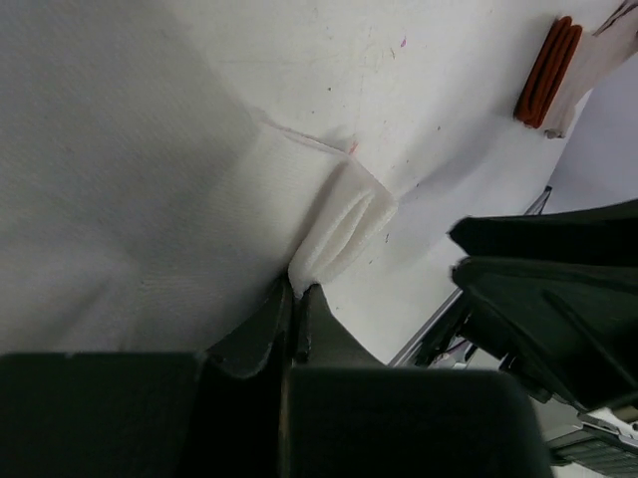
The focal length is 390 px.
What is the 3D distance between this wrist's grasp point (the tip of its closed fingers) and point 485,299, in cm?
7.9

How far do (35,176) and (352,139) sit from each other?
102 millimetres

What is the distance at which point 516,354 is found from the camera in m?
0.432

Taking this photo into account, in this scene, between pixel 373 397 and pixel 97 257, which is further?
pixel 97 257

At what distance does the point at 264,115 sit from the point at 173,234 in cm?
4.1

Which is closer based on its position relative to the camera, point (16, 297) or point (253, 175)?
point (16, 297)

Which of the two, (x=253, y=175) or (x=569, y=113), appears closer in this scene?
(x=253, y=175)

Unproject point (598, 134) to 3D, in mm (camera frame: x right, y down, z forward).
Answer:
(400, -152, 549)

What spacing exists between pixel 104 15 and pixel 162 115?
0.021 m

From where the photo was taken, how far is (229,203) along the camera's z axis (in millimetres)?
114

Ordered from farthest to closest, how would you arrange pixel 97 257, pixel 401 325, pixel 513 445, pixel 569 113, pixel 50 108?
pixel 569 113
pixel 401 325
pixel 97 257
pixel 50 108
pixel 513 445

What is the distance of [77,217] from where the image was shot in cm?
8.2

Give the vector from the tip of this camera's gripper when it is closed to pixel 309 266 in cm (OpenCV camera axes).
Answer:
(0.3, -0.8, 0.2)

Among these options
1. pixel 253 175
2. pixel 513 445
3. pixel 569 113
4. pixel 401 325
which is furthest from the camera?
pixel 569 113

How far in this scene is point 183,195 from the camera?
0.101 metres

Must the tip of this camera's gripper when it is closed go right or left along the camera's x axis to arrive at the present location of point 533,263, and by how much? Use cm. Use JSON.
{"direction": "right", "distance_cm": 9.2}

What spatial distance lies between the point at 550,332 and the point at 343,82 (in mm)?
133

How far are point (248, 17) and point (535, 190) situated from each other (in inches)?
21.81

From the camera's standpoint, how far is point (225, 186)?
110mm

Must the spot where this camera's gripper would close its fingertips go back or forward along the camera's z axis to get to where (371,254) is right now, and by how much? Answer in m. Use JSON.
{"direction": "forward", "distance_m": 0.062}

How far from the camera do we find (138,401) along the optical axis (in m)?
0.031

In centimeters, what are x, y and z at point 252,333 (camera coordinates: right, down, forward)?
(-1.5, 2.1, 9.1)

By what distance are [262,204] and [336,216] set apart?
0.107 feet

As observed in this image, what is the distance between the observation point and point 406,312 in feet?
1.062

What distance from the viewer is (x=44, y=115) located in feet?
0.227

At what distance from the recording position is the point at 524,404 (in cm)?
3.2

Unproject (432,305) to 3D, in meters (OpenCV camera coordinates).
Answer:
(0.114, 0.063, 0.386)
